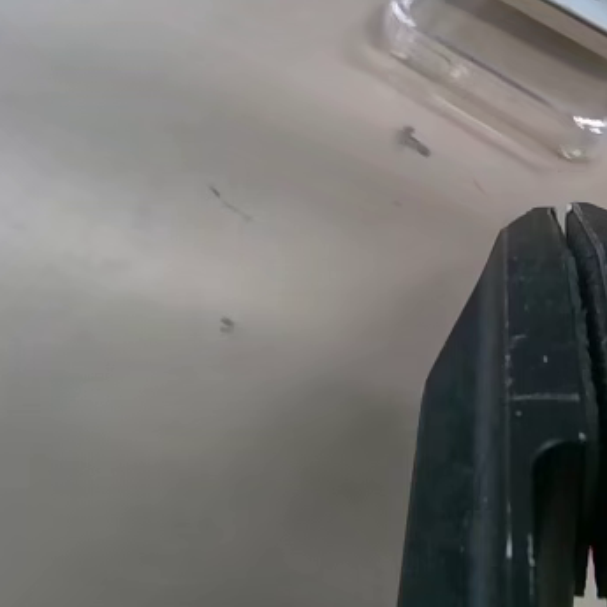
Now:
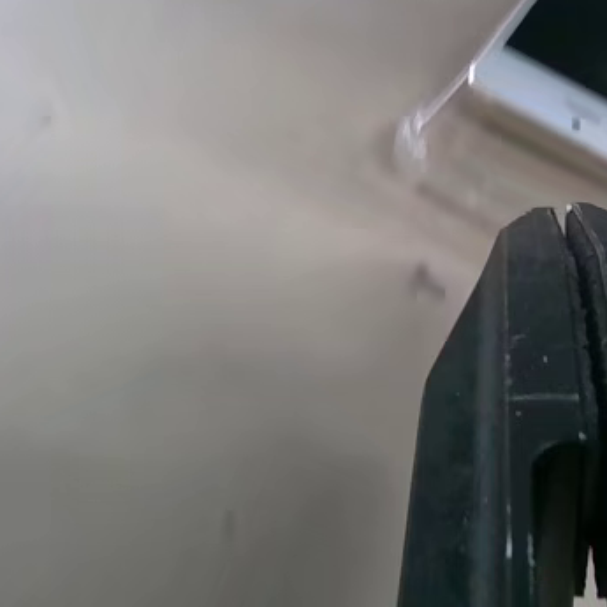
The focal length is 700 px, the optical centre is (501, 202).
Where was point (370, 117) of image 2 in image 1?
out of view
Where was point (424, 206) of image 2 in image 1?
[411, 77]
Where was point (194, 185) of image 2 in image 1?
[189, 46]
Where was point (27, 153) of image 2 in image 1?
[27, 6]
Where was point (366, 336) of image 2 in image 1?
[354, 183]
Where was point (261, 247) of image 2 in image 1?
[254, 102]
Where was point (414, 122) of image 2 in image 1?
out of view
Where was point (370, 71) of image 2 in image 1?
out of view
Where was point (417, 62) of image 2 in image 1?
out of view
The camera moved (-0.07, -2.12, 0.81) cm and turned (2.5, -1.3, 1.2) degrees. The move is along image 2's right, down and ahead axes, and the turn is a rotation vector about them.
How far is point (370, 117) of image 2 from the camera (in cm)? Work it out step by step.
In image 1: out of view, so can't triangulate
Estimated depth ≈ 16.0 cm
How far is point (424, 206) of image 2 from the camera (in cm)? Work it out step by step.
In image 1: (411, 77)
Lens distortion: small
With the camera's turn undone = (411, 77) rotated by (-2.5, 1.3, -1.2) degrees = (425, 110)
Parallax in y = 110 - 206 = -96 px
Pixels from centre = 110 - 202 = -92 px
Depth = (focal length * move down - pixels from centre * move ahead) / parallax = (700 * (-2.12) - (-92) * 0.81) / (-96) = (-1484 - (-74.52)) / (-96) = -1409.48 / (-96) = 14.7 cm
